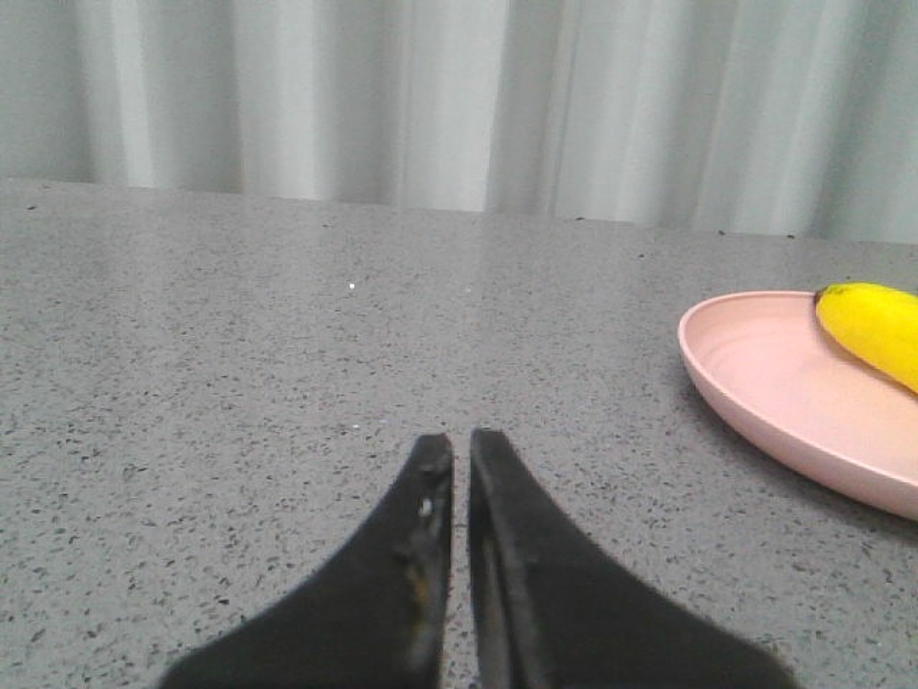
Input: When the plate at (826, 415) is dragged toward the photo's centre, which side of it leads, right or left?
Output: left
Input: Sideways bump of the banana at (871, 319) with the gripper: trailing edge is right or left, camera view?
Output: left
Input: If the robot was trying to centre the plate at (826, 415), did its aim overshoot to the left?
Output: yes
Input: To centre the banana at (871, 319), which direction would be productive to pan, left or right?
Output: right
